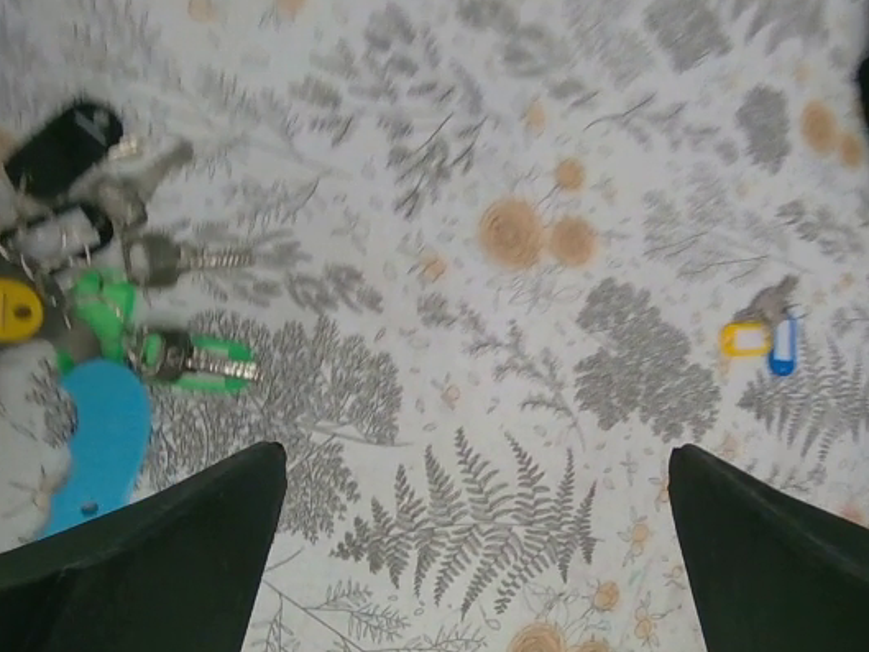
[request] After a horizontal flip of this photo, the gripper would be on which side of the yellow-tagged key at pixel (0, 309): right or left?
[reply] left
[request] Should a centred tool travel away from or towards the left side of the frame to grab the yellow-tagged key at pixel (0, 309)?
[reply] towards
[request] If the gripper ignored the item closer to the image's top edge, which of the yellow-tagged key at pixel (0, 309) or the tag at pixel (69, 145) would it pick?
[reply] the yellow-tagged key
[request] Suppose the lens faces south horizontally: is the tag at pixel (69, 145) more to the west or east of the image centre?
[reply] east
